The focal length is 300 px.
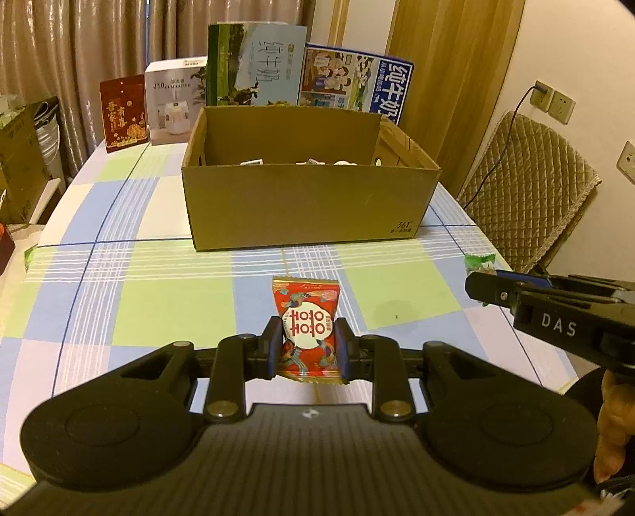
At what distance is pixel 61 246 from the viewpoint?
0.35 meters

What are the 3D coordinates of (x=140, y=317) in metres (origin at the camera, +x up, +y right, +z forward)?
(-0.076, -0.198, 0.298)

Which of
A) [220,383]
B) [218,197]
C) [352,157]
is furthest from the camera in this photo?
[352,157]

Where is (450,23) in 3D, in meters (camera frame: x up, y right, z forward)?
(0.676, 0.416, 0.605)

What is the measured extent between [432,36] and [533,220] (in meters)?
0.63

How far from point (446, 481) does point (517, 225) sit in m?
0.99

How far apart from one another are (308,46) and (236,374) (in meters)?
0.69

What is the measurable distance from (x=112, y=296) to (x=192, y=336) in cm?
12.7

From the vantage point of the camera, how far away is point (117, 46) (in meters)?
0.96

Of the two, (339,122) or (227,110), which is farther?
(339,122)

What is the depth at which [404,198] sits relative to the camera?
1.293 feet

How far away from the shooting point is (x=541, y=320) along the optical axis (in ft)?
0.34

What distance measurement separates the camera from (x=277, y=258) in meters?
0.40

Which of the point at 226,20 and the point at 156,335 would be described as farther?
the point at 226,20

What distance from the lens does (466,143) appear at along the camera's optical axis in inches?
37.88

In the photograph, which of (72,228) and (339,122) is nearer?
(72,228)

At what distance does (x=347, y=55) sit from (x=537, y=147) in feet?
2.12

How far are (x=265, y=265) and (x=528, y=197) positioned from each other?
84.2cm

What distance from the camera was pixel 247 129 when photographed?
48.4 cm

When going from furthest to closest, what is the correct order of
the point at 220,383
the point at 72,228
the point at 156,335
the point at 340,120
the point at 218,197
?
the point at 340,120 → the point at 72,228 → the point at 218,197 → the point at 156,335 → the point at 220,383

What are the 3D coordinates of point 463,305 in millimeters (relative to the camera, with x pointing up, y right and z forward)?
(-77, 217, 374)

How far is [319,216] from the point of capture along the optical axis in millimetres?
386

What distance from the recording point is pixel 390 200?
0.39 meters
